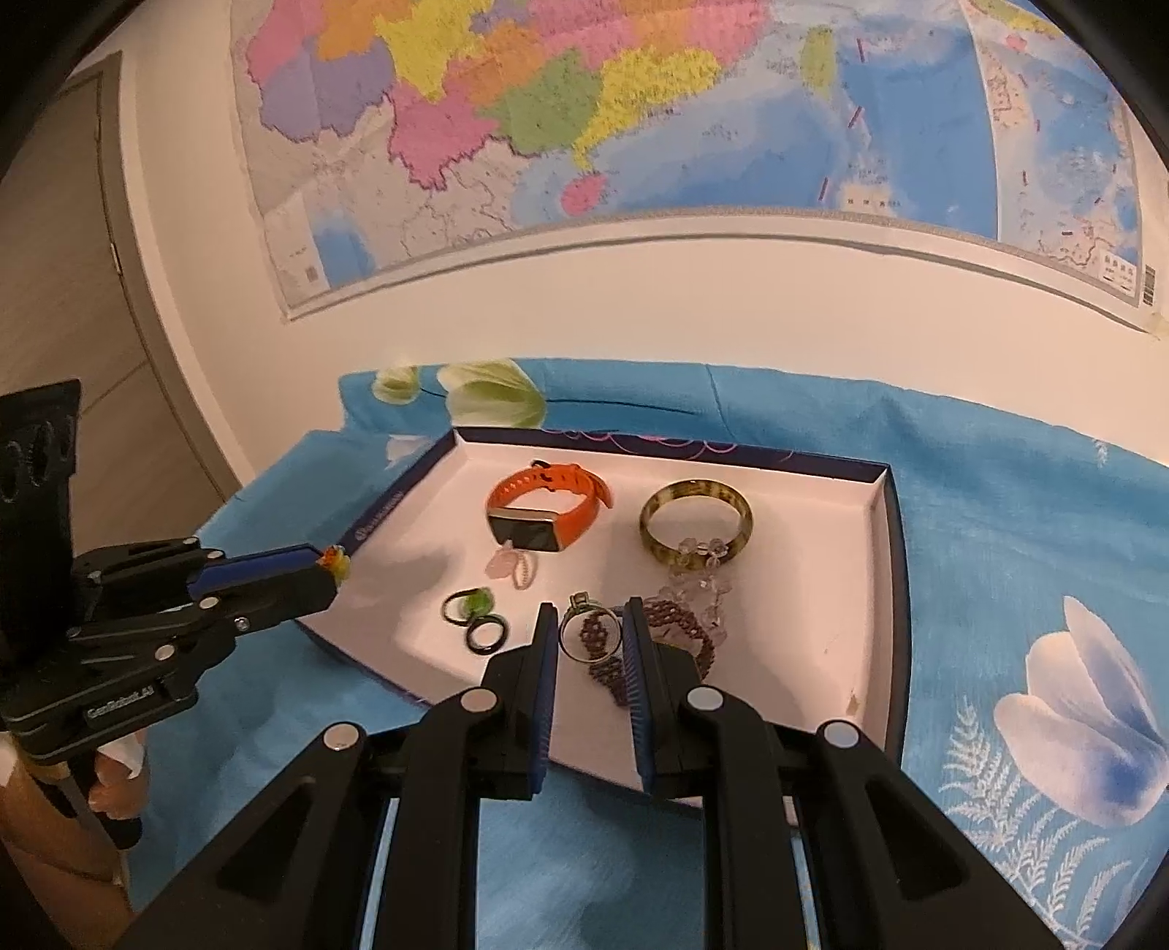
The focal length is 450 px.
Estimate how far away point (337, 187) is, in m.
0.324
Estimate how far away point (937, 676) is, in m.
0.140
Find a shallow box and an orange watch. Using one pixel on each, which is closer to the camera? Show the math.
Shallow box: pixel (817, 605), depth: about 18.4 cm
Orange watch: pixel (533, 529), depth: about 23.6 cm
Compare the depths: 18.4 < 23.6
Closer to the camera: shallow box
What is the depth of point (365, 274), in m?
0.391
